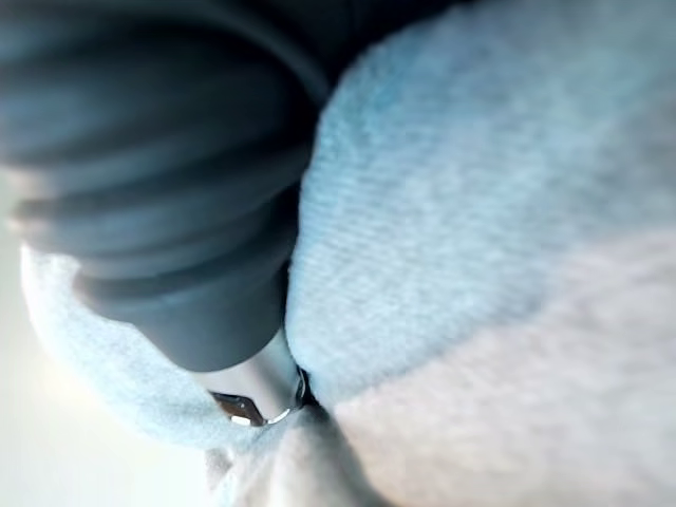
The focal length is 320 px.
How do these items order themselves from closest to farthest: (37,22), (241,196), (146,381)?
(37,22) → (241,196) → (146,381)

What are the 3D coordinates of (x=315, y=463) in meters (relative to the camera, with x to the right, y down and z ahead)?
(-0.004, 0.044, 0.072)

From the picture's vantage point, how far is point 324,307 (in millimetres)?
70

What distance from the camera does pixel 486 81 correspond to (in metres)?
0.05

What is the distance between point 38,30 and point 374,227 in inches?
2.10

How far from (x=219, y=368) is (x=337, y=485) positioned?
1.42 inches

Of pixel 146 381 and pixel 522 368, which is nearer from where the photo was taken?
pixel 522 368

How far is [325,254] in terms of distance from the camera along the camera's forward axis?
0.07 metres

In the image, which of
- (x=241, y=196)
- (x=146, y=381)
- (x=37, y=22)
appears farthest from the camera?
(x=146, y=381)

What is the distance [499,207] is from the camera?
50 millimetres

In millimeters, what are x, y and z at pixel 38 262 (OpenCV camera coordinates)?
(-73, -1, 78)

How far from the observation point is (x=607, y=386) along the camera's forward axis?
40mm

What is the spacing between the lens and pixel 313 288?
70 millimetres

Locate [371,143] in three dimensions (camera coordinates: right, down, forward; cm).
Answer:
(0.7, -2.3, 5.9)

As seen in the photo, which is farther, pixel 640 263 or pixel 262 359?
pixel 262 359

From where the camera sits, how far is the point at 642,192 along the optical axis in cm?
3.9

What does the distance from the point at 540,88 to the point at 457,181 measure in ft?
0.05

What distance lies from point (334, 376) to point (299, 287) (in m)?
0.02

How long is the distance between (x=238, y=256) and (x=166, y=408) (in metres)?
0.06

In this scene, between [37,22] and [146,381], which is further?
[146,381]

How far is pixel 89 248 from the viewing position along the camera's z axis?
5.3 centimetres

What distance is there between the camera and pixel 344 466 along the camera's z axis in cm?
7.1

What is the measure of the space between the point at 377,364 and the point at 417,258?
2.4 centimetres
